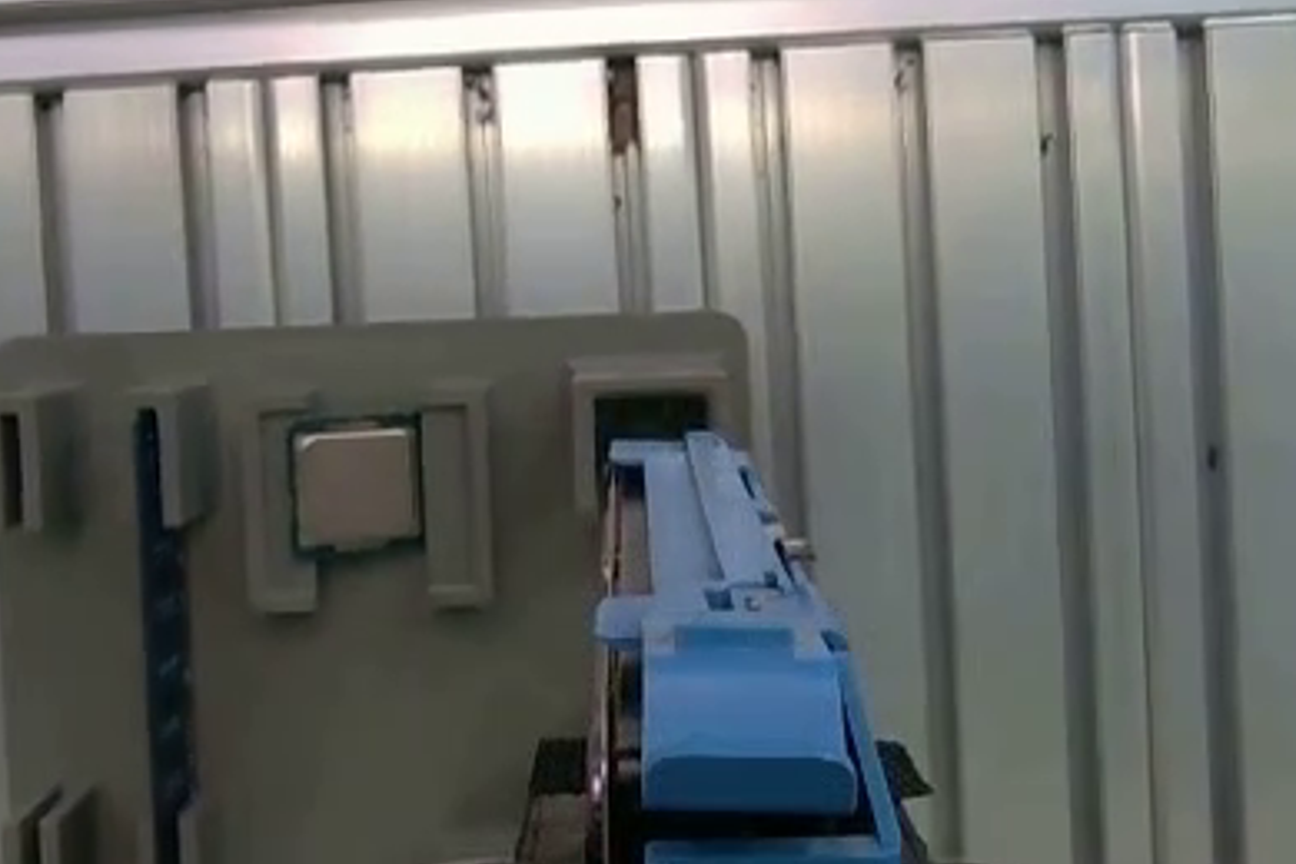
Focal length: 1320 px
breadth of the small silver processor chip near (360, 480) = 33 mm
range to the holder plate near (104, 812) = 359 mm
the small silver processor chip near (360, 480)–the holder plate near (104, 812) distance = 118 mm
